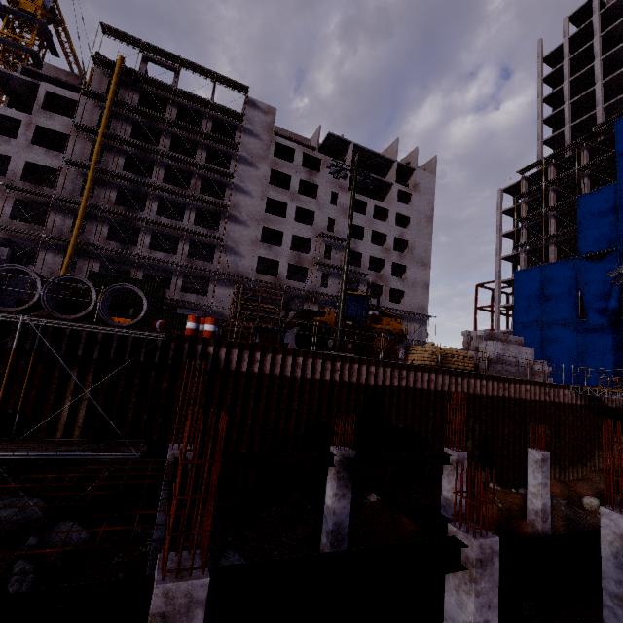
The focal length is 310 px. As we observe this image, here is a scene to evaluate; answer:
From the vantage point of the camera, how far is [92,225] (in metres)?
32.3

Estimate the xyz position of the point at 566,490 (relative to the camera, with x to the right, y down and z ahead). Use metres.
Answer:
(15.76, 11.06, 19.28)

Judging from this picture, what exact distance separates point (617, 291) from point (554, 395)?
22.5 metres

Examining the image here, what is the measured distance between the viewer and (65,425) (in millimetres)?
10867

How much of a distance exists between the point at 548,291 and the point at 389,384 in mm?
37072

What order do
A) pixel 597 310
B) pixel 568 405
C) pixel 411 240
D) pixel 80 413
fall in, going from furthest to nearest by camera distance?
pixel 411 240
pixel 597 310
pixel 568 405
pixel 80 413

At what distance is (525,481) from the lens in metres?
19.4

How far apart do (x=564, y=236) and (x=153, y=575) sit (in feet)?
194

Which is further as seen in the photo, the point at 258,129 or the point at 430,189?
the point at 430,189

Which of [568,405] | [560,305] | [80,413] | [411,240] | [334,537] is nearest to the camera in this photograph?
[334,537]

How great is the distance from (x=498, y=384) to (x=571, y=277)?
96.4 feet

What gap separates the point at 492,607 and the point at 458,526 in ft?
4.02

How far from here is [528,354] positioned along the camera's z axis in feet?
71.1

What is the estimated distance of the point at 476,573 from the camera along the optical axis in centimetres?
529

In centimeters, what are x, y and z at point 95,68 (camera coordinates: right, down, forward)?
(-2353, -2651, 3400)

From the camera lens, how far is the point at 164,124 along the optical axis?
3581cm

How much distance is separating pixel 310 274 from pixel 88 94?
30.4m

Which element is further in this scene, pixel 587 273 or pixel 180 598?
pixel 587 273

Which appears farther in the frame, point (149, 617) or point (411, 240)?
point (411, 240)

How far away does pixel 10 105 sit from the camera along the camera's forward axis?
34062 mm

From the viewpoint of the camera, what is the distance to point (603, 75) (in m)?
47.6

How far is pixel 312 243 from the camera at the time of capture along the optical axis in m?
42.0

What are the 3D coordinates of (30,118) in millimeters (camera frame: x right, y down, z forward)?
(-28160, -19375, 31234)
